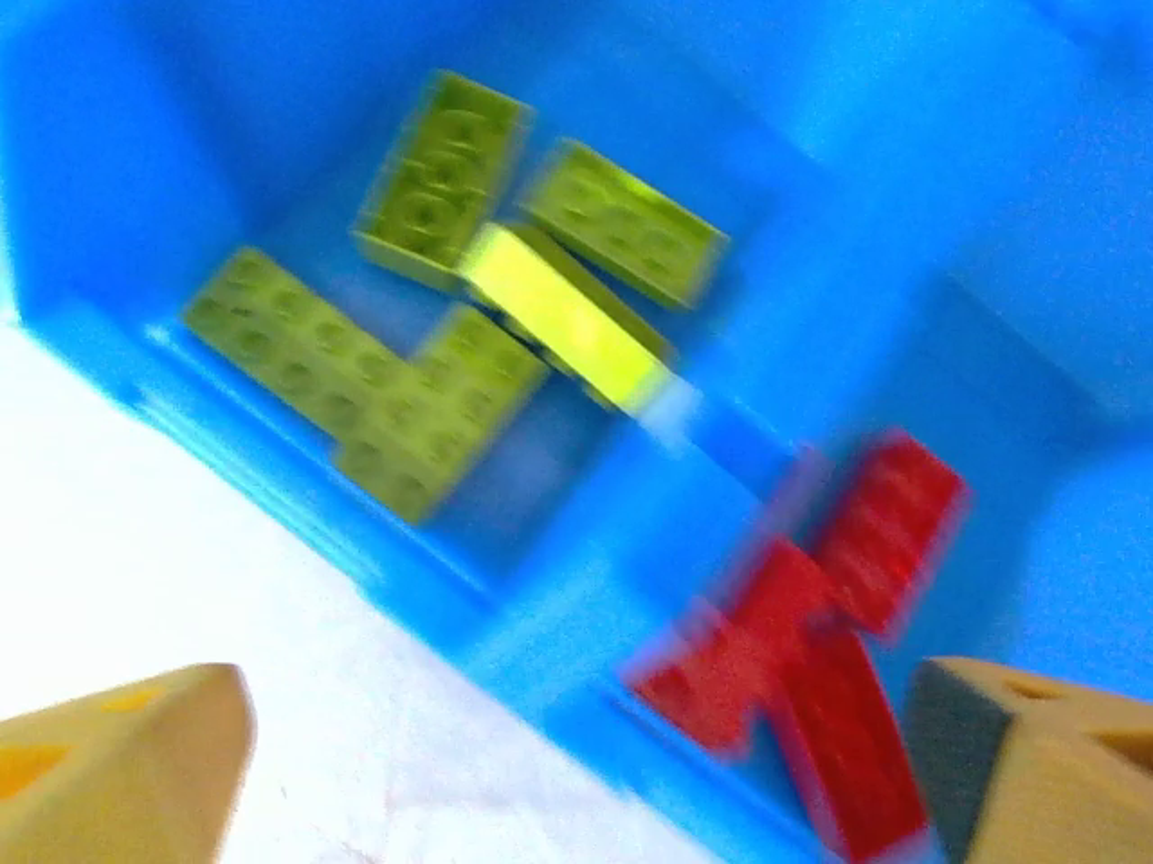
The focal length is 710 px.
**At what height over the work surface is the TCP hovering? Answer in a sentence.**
I'd estimate 13.6 cm.

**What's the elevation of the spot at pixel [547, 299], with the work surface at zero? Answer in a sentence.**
It's 3.4 cm up.

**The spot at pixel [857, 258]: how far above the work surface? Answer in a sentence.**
Its height is 11.0 cm.

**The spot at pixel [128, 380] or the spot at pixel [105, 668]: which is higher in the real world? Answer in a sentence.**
It's the spot at pixel [128, 380].

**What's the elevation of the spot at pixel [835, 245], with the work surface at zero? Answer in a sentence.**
Its height is 10.8 cm.

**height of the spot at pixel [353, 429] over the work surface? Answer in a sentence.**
It's 2.1 cm up.

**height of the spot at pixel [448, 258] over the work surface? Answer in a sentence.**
Its height is 1.8 cm.

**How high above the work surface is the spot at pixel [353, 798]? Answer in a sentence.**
It's 0.0 cm up.

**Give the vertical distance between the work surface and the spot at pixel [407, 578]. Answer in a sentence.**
Its height is 5.5 cm.

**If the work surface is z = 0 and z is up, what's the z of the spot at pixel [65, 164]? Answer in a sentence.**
Its height is 8.2 cm.

